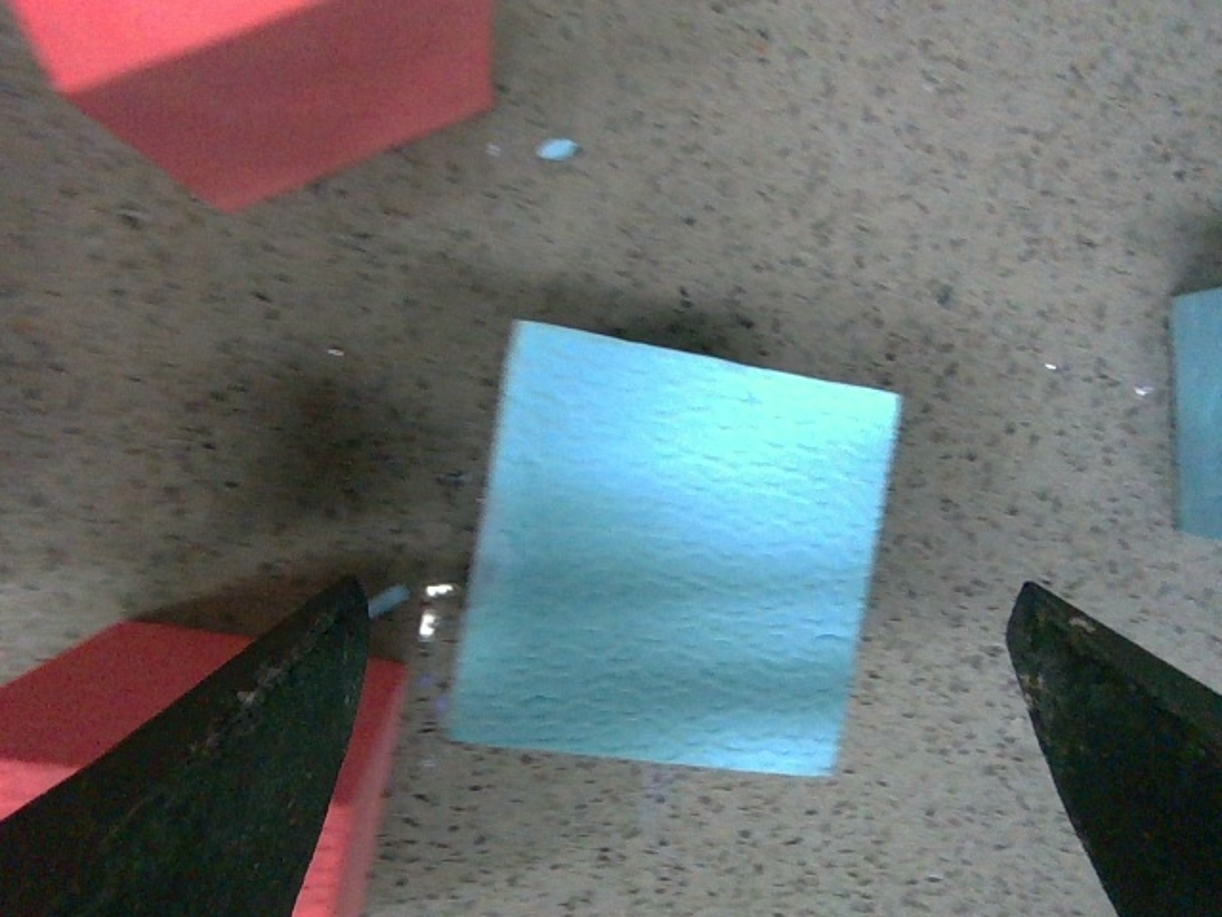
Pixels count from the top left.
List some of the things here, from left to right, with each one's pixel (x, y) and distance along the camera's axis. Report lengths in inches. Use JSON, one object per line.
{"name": "red cube", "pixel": [60, 717], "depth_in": 4.3}
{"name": "red cube", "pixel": [241, 102], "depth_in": 4.6}
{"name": "light blue cube", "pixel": [674, 554], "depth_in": 4.2}
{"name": "light blue cube", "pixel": [1196, 318], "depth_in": 7.1}

